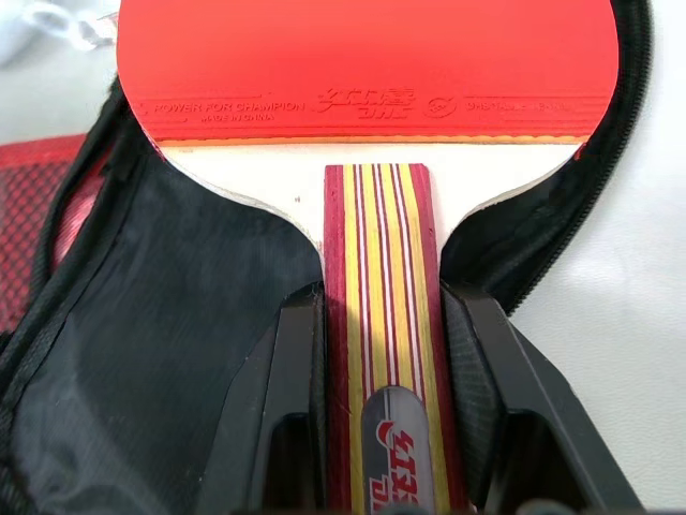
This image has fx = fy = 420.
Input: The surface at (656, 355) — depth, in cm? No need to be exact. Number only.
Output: 12
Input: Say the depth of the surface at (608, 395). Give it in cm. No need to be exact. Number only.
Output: 12
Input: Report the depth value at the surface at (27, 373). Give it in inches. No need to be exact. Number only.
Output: 5
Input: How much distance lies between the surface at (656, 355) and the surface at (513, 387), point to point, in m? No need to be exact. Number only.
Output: 0.09
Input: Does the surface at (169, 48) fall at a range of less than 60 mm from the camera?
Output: no
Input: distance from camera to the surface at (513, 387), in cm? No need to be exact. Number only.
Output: 6
